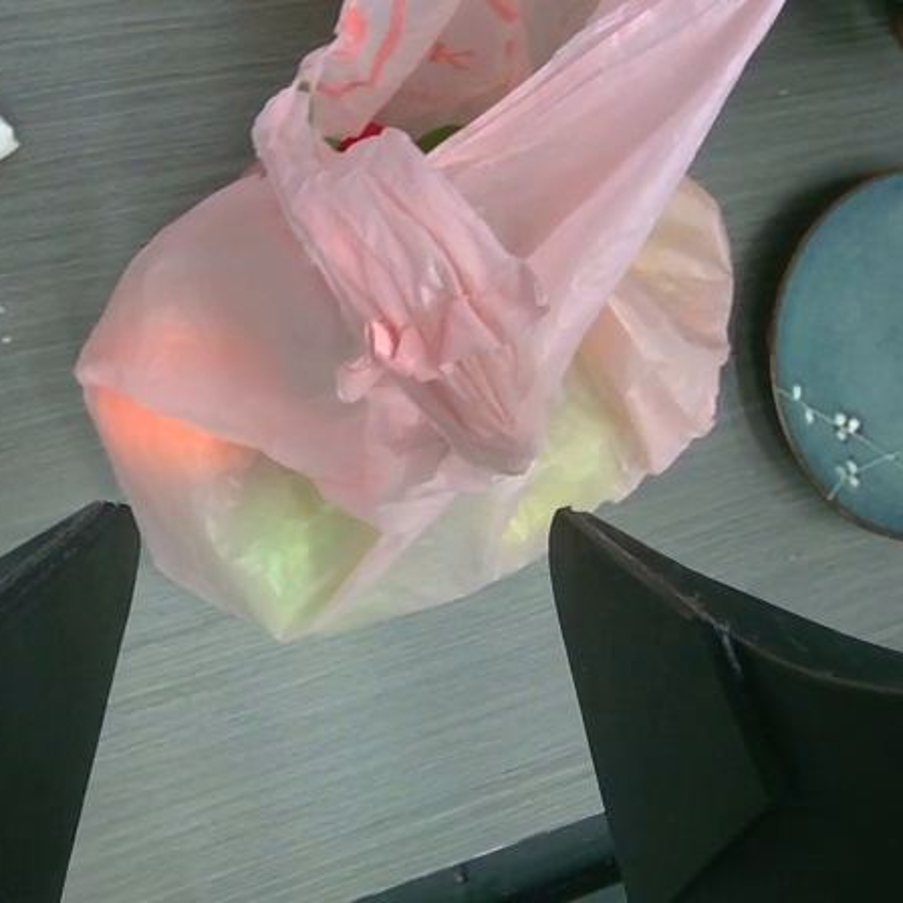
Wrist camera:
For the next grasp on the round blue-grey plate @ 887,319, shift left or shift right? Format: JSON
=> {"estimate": "right"}
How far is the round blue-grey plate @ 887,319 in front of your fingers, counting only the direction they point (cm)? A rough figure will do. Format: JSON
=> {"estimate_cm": 25}
